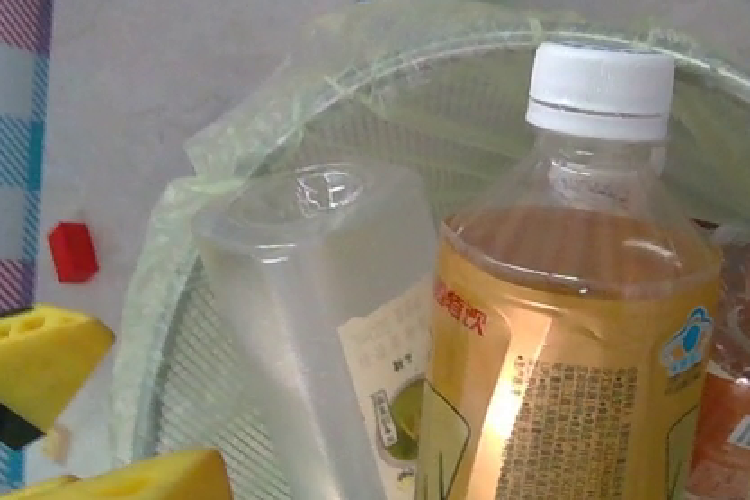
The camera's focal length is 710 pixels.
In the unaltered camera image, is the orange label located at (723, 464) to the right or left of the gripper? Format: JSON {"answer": "right"}
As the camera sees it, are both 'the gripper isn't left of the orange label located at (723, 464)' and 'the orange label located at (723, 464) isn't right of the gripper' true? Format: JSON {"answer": "no"}
